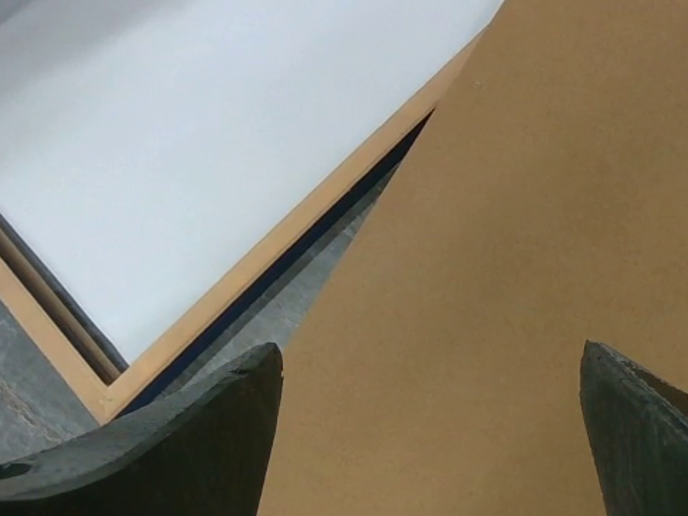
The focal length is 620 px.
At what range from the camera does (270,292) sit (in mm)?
358

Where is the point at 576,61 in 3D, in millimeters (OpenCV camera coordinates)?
(120, -101, 307)

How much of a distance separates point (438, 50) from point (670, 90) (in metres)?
0.142

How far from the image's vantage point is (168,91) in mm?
412

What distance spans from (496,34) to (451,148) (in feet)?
0.218

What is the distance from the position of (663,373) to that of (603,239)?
0.070 metres

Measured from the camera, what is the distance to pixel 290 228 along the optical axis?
346 millimetres

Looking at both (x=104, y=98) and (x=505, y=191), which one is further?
(x=104, y=98)

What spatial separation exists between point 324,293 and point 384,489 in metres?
0.104

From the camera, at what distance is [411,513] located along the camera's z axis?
0.960 ft

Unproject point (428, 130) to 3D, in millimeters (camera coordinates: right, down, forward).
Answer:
(46, -68, 326)

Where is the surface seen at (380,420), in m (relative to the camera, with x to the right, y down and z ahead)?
(0.019, 0.082, 0.307)

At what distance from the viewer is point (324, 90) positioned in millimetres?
386

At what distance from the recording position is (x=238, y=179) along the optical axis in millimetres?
382

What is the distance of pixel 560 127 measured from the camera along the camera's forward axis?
303 mm

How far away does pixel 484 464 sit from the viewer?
285 millimetres

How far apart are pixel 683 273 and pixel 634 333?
0.037 meters

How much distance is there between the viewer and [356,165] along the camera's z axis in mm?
349

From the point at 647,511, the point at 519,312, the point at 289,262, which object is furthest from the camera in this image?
the point at 289,262

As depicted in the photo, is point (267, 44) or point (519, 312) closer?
point (519, 312)

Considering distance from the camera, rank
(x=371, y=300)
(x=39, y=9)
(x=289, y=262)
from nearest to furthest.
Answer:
(x=371, y=300) < (x=289, y=262) < (x=39, y=9)

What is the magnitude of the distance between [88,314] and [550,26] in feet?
0.995

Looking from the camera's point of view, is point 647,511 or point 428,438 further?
point 428,438
